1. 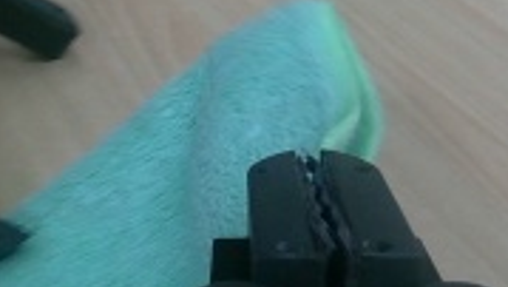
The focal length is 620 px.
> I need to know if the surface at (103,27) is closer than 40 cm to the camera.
yes
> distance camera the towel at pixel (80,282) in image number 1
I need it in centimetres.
It's roughly 20.0 cm from the lens.
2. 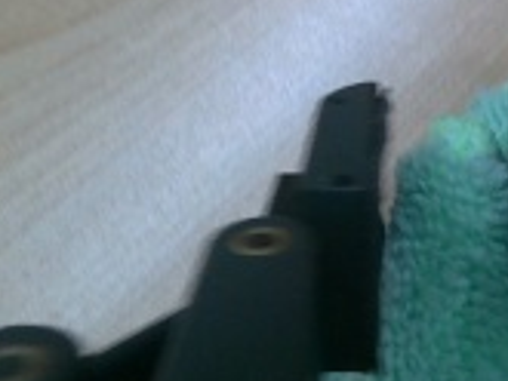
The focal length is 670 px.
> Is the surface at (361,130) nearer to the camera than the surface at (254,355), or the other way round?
That's the surface at (254,355).
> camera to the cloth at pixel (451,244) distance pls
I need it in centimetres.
The camera is 10.2 cm from the cloth at pixel (451,244).
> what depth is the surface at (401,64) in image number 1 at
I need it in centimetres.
25.0 cm, roughly.
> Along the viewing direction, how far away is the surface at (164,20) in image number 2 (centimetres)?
The camera is 15.5 cm from the surface at (164,20) in image number 2.
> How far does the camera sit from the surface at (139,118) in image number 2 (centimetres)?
Roughly 15.1 cm.
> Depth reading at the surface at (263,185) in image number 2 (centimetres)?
Around 14.8 cm.
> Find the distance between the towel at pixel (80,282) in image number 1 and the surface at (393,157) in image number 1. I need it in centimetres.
roughly 11.7 cm
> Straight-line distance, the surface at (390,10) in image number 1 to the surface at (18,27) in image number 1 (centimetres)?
Estimated: 15.5 cm.
